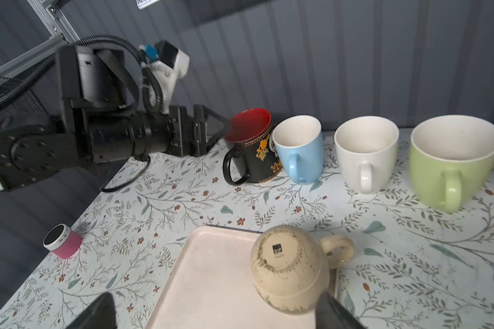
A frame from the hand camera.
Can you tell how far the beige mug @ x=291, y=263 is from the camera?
approx. 28.0 cm
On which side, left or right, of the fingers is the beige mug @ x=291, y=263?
right
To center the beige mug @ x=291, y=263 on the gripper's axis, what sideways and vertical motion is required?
right 8.4 cm and down 12.9 cm
